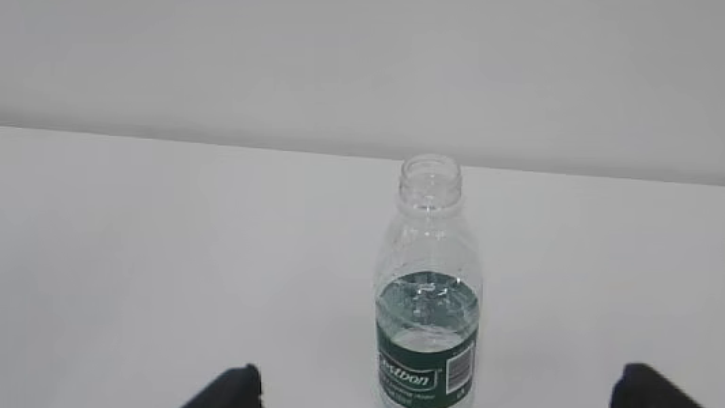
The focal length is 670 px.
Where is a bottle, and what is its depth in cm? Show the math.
Position in the image: (427, 274)
Endpoints: (374, 292), (480, 292)
Size in the image = 480 - 374 = 106 px
Physical size ≈ 5.5 cm
Depth = focal length × physical size / size in the image = 670 × 5.5 / 106 = 34.8 cm
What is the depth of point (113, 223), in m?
0.54
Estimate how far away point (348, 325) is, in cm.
46.7
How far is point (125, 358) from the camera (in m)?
0.44
